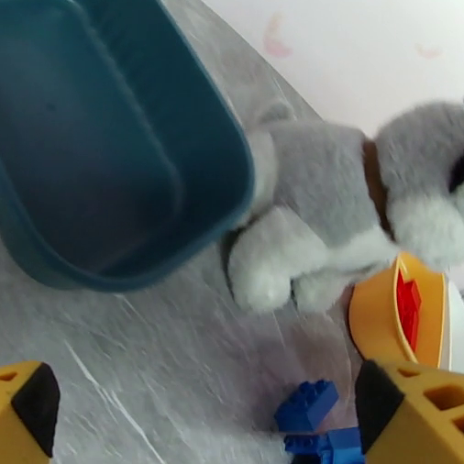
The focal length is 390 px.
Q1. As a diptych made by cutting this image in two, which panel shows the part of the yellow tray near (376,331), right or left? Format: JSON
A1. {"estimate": "right"}

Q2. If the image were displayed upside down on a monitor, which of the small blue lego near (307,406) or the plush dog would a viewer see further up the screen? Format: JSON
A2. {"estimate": "the small blue lego"}

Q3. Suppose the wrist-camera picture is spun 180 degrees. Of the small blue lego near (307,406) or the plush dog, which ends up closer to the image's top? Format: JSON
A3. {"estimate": "the small blue lego"}

